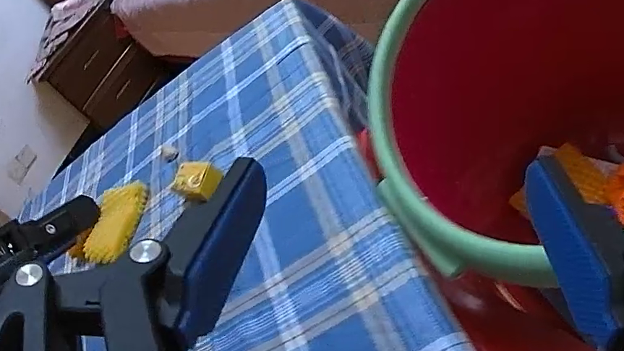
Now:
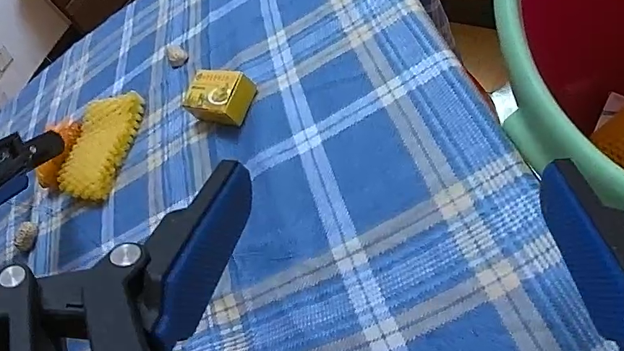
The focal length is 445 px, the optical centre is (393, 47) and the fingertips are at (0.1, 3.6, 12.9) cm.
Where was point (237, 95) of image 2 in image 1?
[207, 179]
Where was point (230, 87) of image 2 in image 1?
[202, 174]
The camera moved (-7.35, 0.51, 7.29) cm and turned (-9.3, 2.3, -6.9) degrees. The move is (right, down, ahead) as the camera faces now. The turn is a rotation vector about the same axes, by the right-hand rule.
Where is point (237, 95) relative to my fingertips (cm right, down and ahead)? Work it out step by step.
Match in image 1: (207, 179)
Lens distortion: too large to triangulate
Estimated depth ≈ 23.4 cm
Right of the camera ≈ -8.6 cm
Down from the camera ≈ 2.6 cm
Offset = (right, down, depth) - fingertips = (-8.6, 2.6, 23.4) - (0.1, 3.6, 12.9) = (-8.7, -1.0, 10.5) cm
Between the fingers? no
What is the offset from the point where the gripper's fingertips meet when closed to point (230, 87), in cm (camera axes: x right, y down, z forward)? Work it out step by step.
Match in image 1: (202, 174)
Lens distortion: too large to triangulate
Estimated depth ≈ 23.3 cm
Right of the camera ≈ -9.0 cm
Down from the camera ≈ 2.2 cm
Offset = (right, down, depth) - fingertips = (-9.0, 2.2, 23.3) - (0.1, 3.6, 12.9) = (-9.1, -1.4, 10.4) cm
Between the fingers? no
